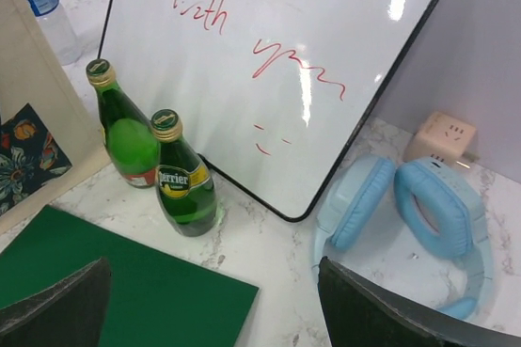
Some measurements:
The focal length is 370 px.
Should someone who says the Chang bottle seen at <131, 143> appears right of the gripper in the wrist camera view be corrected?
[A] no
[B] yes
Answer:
[B]
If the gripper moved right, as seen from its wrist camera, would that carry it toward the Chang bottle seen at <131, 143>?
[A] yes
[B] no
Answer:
[B]
